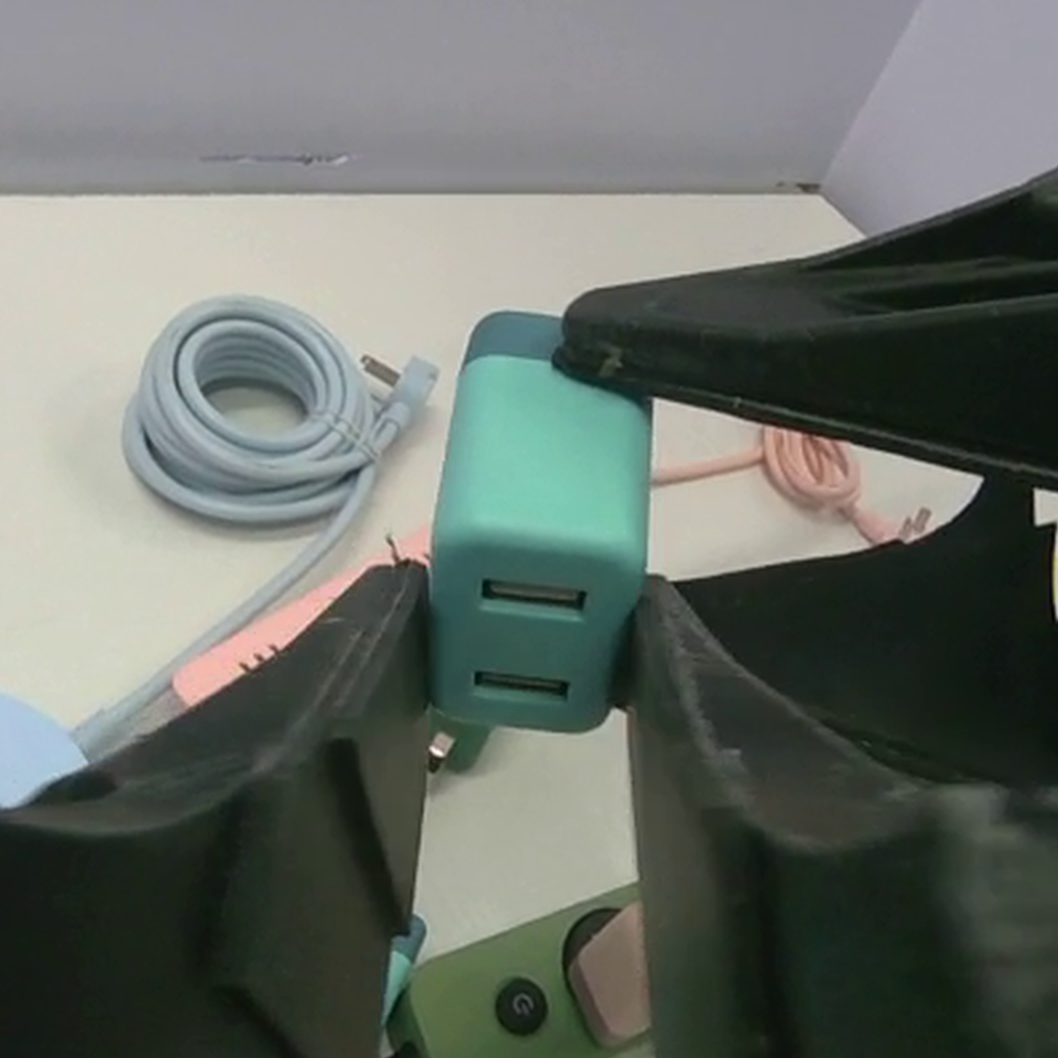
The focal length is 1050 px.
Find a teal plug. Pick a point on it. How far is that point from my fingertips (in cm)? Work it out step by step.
Where the fingertips would meet: at (531, 584), depth ~ 15.0 cm
Teal plug: at (539, 526), depth ~ 12.2 cm
Ahead = object depth - fingertip depth = 12.2 - 15.0 = -2.8 cm
Right of the fingertips ~ 0.2 cm
Down from the fingertips ~ -1.0 cm
Distance = sqrt(ahead**2 + right**2 + down**2) = sqrt((-2.8)**2 + 0.2**2 + (-1.0)**2) = 3.0 cm
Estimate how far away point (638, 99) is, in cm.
76.6
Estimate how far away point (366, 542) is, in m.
0.453
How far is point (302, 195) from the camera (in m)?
0.635
